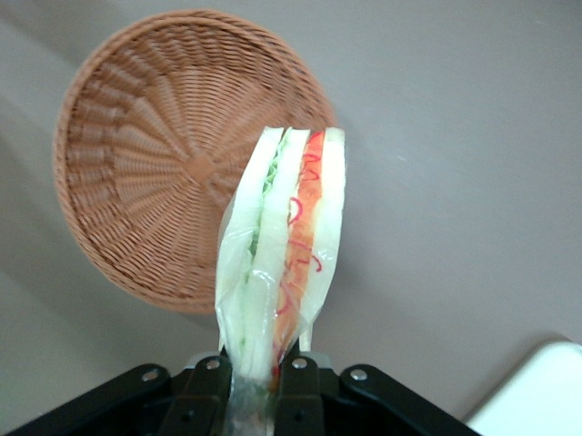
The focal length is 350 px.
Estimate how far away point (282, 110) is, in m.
0.364
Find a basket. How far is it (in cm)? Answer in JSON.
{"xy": [168, 108], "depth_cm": 38.0}
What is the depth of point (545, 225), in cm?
36.2
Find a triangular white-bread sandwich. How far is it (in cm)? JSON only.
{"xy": [279, 242], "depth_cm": 13.8}
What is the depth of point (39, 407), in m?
0.466
